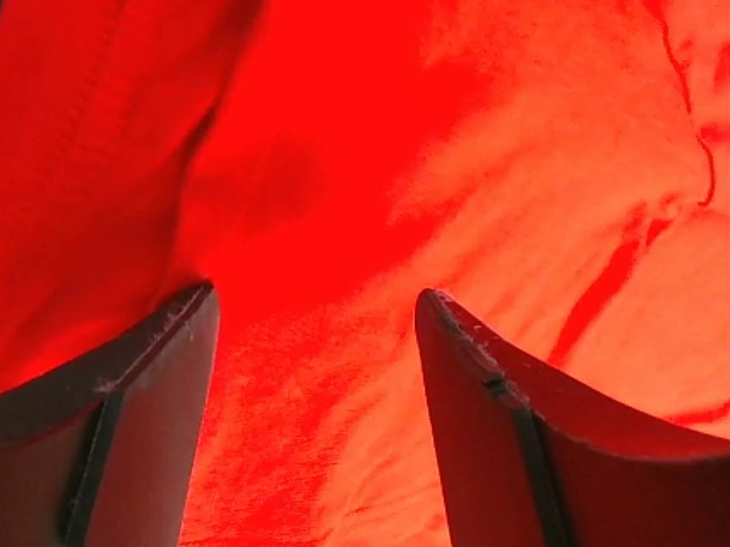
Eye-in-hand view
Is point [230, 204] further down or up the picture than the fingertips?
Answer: Up
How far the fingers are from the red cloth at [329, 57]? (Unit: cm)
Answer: Roughly 5.4 cm
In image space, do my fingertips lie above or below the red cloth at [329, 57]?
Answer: Below
